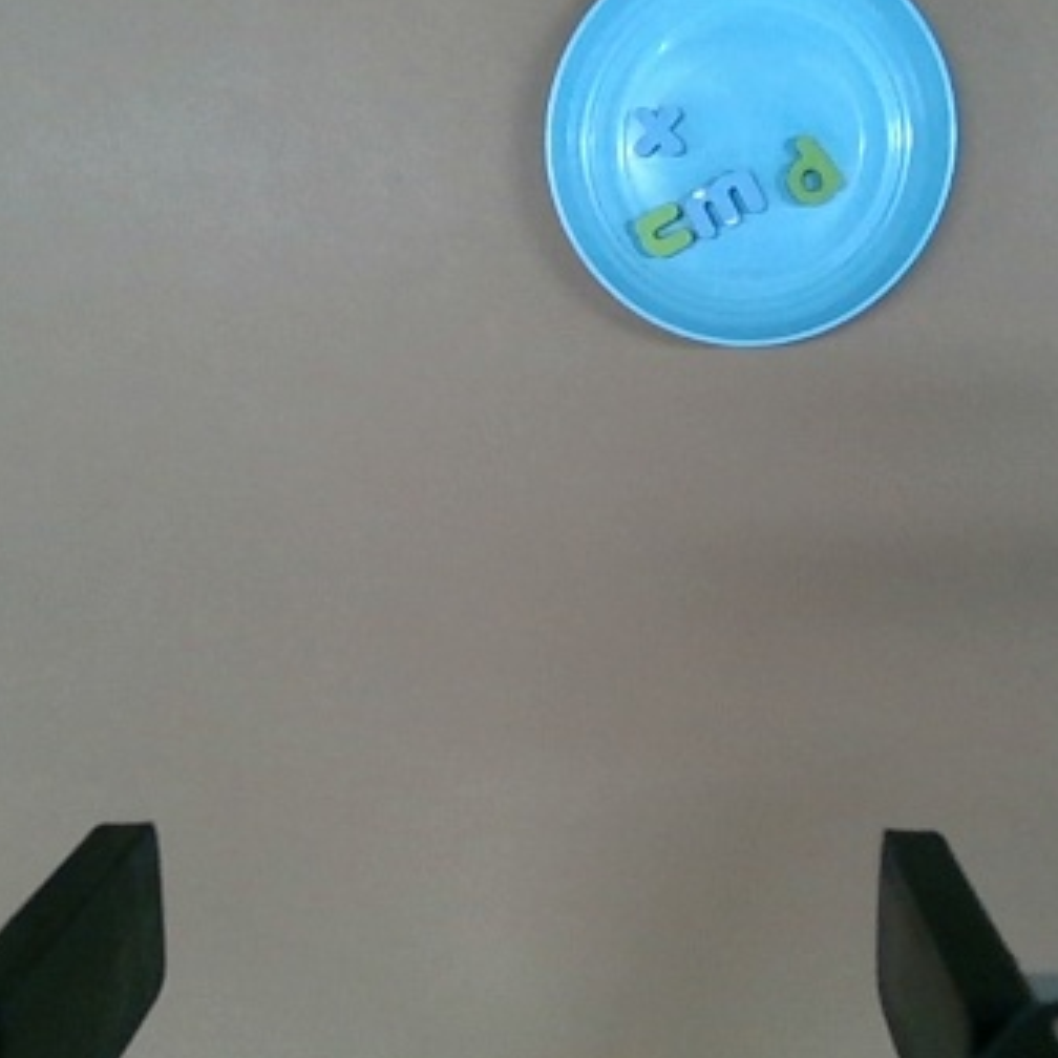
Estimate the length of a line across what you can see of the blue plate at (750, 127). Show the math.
Actual size ≈ 20.0 cm
Edge pixels: (546, 136), (955, 136)
Apparent size = 955 - 546 = 409 px
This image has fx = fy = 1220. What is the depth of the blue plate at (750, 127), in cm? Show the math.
Distance from the camera = focal length * actual size / apparent size = 1220 * 20.0 / 409 = 59.7 cm
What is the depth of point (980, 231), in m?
0.623
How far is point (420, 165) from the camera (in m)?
0.623
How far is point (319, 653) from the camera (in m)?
0.665
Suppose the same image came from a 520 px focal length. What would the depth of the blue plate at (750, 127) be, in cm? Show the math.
Distance from the camera = focal length * actual size / apparent size = 520 * 20.0 / 409 = 25.4 cm
